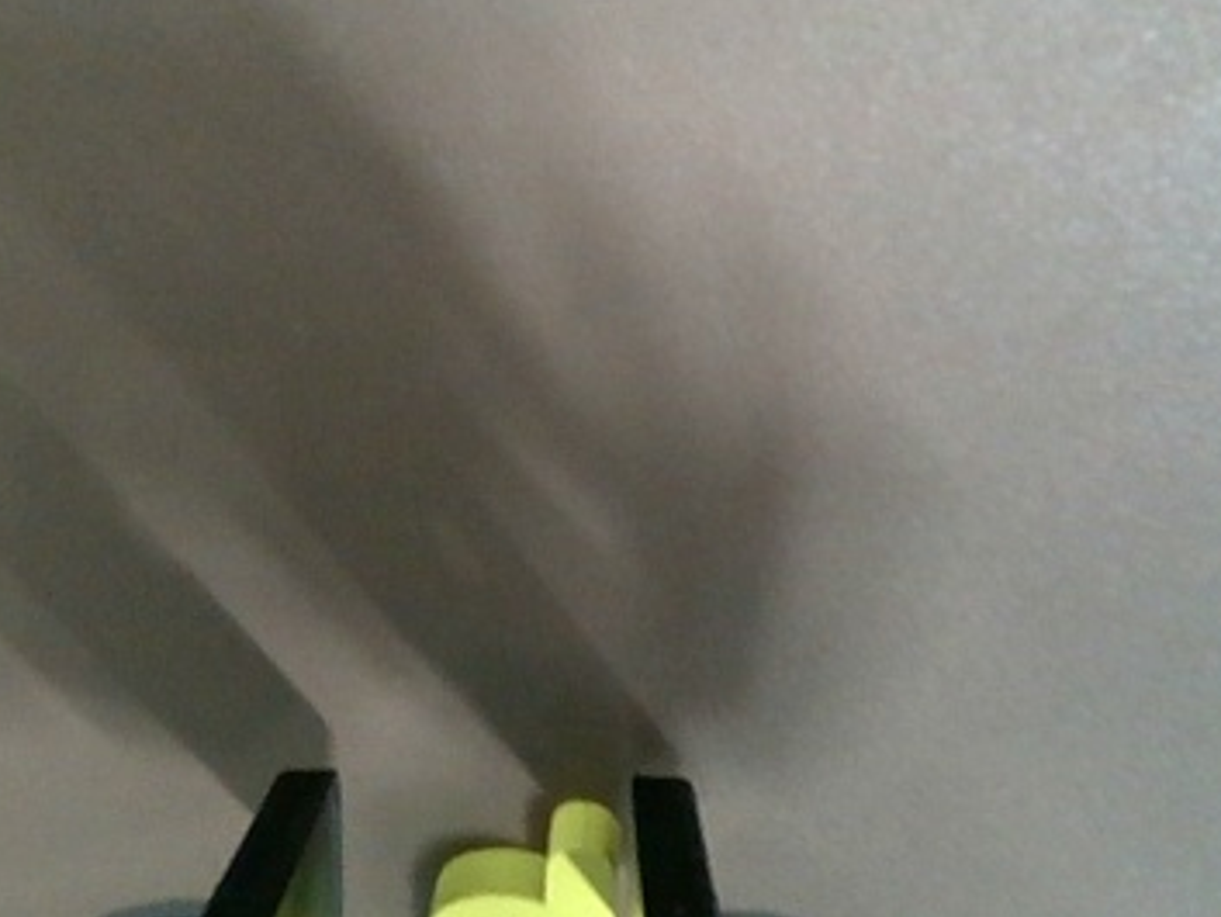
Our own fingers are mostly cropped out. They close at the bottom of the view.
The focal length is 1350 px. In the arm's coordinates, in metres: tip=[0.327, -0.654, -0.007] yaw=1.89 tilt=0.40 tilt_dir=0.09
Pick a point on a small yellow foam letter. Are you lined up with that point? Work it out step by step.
Small yellow foam letter: at (496, 897)
Going straight down, the gripper lands at: (480, 892)
Offset right in the image: about 0.002 m
Offset up in the image: about 0.003 m
Image right, in the arm's axes = (cos(yaw), sin(yaw)) = (cos(1.89), sin(1.89)) = (-0.314, 0.949)
Image up, in the arm's axes = (-sin(yaw), cos(yaw)) = (-0.949, -0.314)
Move = offset right * image right + offset up * image up = 0.002 * (-0.314, 0.949) + 0.003 * (-0.949, -0.314) = (-0.003, 0.001) m
Target = tip + move = (0.327, -0.654) + (-0.003, 0.001) = (0.324, -0.653) m
Length of the move = sqrt((-0.003)^2 + 0.001^2) = 0.003 m
Lined up (within 0.02 m)? 0.003 < 0.02, so yes
